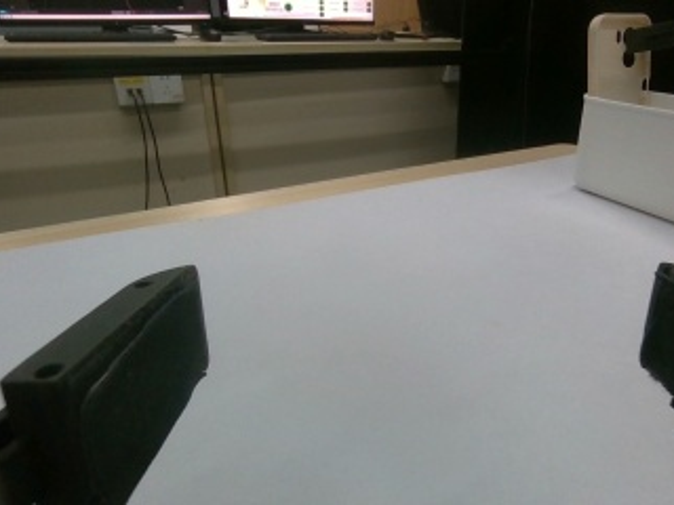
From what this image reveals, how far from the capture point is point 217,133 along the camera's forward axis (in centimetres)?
146.8

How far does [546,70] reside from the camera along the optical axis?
4.323 ft

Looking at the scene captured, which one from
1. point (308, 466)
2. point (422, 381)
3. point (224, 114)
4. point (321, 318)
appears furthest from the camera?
point (224, 114)

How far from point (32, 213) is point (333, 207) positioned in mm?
1225

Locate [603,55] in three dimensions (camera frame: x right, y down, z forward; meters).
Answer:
(0.261, -0.194, 0.424)

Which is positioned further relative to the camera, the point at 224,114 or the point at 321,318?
the point at 224,114

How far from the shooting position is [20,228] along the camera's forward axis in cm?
132.5

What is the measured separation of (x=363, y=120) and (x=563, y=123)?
0.698 meters

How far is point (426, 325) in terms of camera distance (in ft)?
0.878

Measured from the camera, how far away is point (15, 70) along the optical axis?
2.915ft

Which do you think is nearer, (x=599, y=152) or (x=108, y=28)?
(x=599, y=152)

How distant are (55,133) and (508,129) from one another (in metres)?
1.311

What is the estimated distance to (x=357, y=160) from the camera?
1.746m

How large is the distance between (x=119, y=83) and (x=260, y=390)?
1269 millimetres

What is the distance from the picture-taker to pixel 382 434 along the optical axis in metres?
0.199

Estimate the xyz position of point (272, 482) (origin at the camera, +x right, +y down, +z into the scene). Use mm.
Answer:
(-25, 90, 181)

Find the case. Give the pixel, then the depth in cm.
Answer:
(618,57), 43.4 cm

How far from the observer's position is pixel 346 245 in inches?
14.06
